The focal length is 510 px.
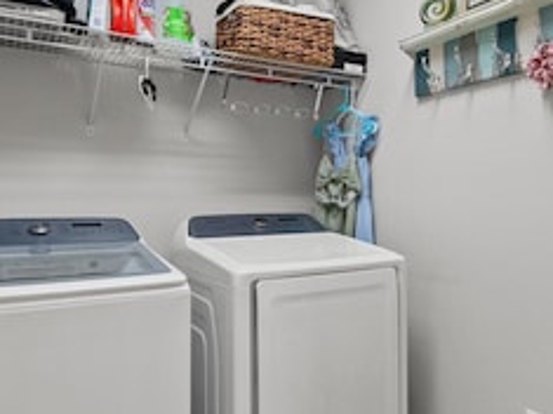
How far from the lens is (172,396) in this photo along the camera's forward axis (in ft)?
4.63

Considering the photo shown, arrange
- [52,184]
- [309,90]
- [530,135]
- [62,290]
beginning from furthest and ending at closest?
[309,90] > [52,184] > [530,135] > [62,290]

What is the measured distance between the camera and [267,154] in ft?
8.03

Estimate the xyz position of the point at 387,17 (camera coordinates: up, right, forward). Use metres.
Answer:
(0.83, 0.49, 2.23)

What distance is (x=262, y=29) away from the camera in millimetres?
1992

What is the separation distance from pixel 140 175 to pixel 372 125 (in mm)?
1031

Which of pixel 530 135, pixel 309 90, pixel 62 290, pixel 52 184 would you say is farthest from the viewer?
pixel 309 90

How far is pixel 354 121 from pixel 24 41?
1.35 meters

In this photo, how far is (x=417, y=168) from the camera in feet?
6.78

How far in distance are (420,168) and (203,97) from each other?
988 millimetres

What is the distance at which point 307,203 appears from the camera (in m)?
2.57

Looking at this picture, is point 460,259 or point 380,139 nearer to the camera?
point 460,259

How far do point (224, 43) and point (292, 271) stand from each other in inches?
39.9

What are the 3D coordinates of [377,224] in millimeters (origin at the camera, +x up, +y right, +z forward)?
(-79, 466, 2293)

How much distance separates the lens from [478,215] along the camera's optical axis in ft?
5.89

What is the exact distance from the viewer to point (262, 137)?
7.99 feet

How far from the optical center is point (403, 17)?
2136mm

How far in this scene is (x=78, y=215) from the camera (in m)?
2.07

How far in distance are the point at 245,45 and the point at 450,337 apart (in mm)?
1358

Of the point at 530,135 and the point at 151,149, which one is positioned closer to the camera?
the point at 530,135

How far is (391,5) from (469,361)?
1.49 metres

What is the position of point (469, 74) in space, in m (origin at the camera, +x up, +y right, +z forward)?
(0.48, 0.70, 1.81)

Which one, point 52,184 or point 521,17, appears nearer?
point 521,17
